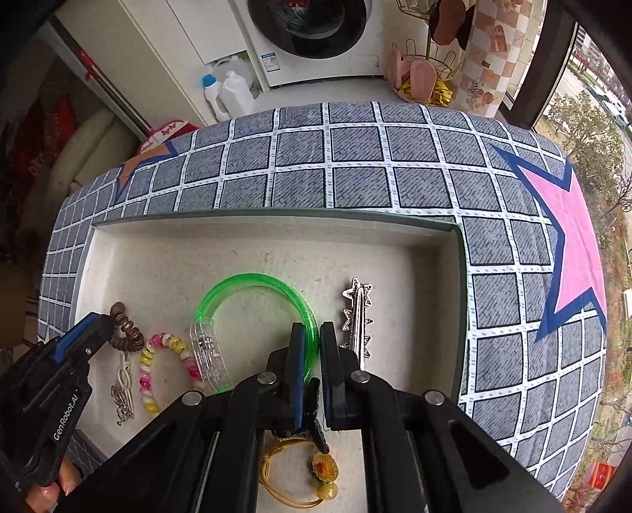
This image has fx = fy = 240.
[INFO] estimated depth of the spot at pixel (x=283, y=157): 17 cm.
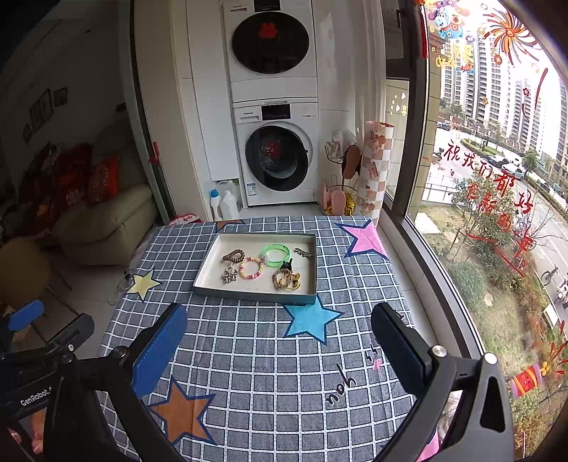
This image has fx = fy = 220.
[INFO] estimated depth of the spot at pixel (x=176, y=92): 94 cm.
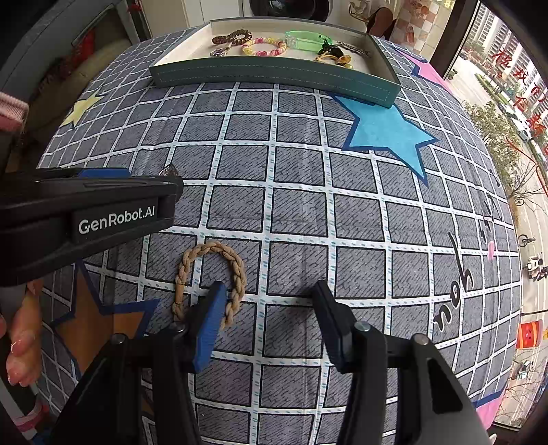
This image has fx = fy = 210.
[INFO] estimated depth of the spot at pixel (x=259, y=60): 16 cm.
